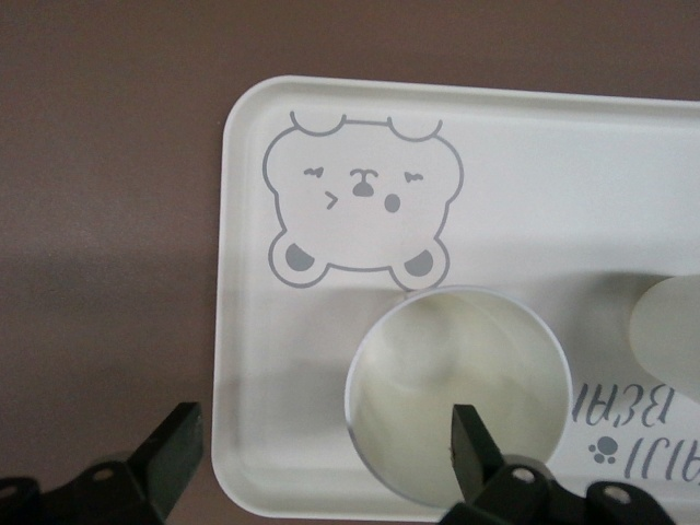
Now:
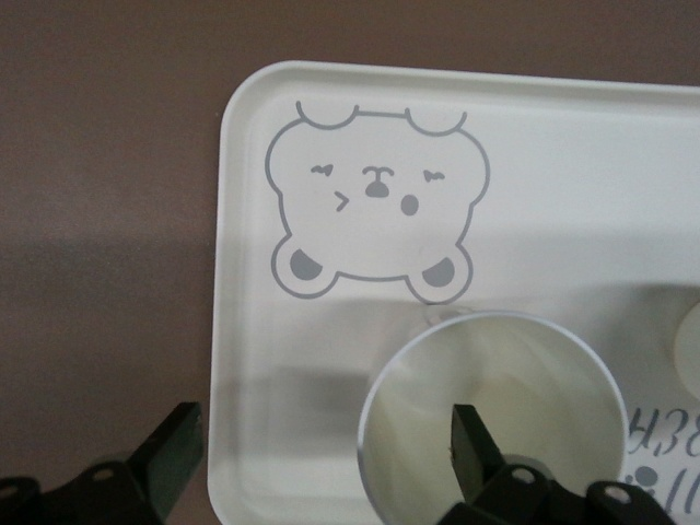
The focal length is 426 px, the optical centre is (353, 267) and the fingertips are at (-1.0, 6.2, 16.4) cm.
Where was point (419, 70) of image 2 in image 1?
[399, 83]
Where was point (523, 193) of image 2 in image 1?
[493, 192]
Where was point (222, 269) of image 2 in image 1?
[224, 262]
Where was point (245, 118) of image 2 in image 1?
[245, 126]
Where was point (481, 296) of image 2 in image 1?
[457, 284]
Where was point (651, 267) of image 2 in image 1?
[609, 257]
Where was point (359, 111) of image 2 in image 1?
[346, 119]
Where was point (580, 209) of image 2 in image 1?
[545, 206]
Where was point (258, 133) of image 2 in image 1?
[256, 140]
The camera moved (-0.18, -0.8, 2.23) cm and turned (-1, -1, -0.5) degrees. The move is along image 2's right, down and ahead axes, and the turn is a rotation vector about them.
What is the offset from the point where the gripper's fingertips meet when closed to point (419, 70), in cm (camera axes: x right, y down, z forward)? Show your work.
Same point in image 1: (399, 83)
Lens distortion: small, but the shift is too small to rely on once the turn is undone
Depth by eye: about 18.5 cm
Right of the camera = (x - centre x) * depth / focal length = (419 - 353) * 18.5 / 426 = 2.9 cm
Down from the camera = (y - centre y) * depth / focal length = (70 - 267) * 18.5 / 426 = -8.6 cm
Offset = (right, down, depth) - fingertips = (2.9, -8.6, 18.5) - (-1.0, 6.2, 16.4) = (3.9, -14.8, 2.1) cm
Between the fingers? no
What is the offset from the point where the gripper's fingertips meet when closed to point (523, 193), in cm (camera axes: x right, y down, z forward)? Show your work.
Same point in image 1: (493, 192)
Lens distortion: small
Corrected for the turn = (493, 192) rotated by (1, 1, 0.5) degrees = (502, 185)
Shift in x = 502 - 523 = -21 px
Pixels from centre = 502 - 353 = 149 px
Depth = (focal length * move right - pixels from centre * move ahead) / shift = (426 * (-0.18) - 149 * 2.23) / (-21) = (-76.68 - 332.27) / (-21) = -408.95 / (-21) = 19.5 cm
Right of the camera = (x - centre x) * depth / focal length = (523 - 353) * 19.5 / 426 = 7.8 cm
Down from the camera = (y - centre y) * depth / focal length = (193 - 267) * 19.5 / 426 = -3.4 cm
Offset = (right, down, depth) - fingertips = (7.8, -3.4, 19.5) - (-1.0, 6.2, 16.4) = (8.8, -9.6, 3.1) cm
Between the fingers? no
